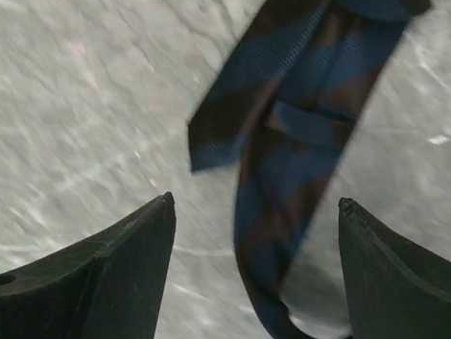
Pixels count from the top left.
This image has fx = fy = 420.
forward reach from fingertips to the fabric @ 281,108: 51 mm.
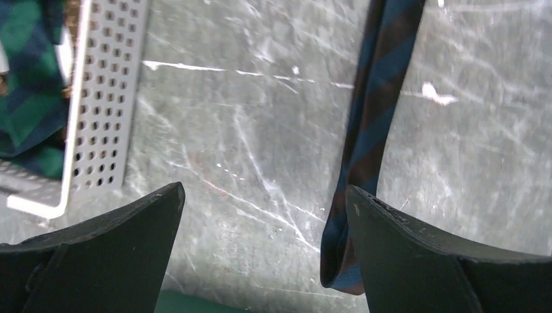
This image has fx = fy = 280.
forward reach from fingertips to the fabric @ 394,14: 186 mm.
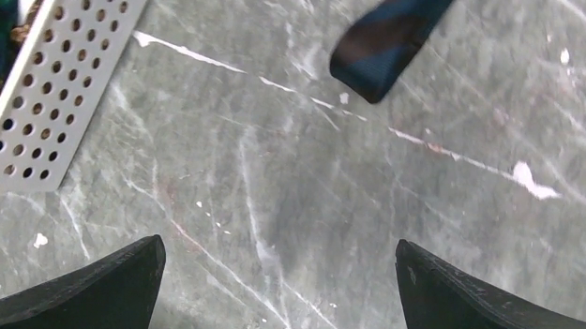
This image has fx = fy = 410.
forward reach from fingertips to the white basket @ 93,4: 182 mm.
